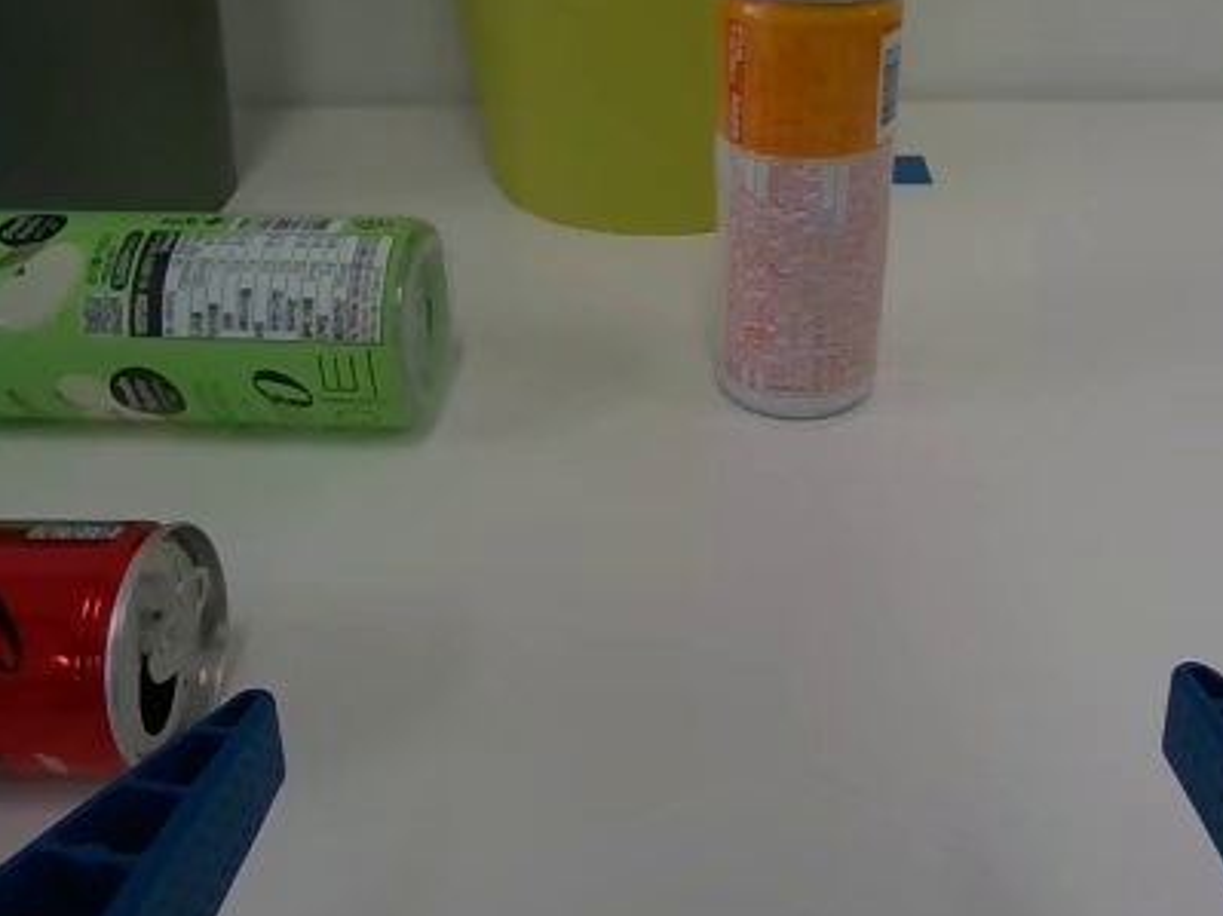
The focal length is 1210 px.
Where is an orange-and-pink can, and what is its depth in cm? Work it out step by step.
Location: (807, 71)
Opposite edges: (718, 183), (890, 183)
Apparent size = 890 - 718 = 172 px
True size ≈ 5.0 cm
Depth = focal length · true size / apparent size = 1210 · 5.0 / 172 = 35.2 cm
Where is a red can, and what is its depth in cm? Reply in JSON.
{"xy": [87, 651], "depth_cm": 23.2}
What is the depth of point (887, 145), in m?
0.346
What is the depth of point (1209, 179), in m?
0.568
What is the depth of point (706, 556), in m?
0.325
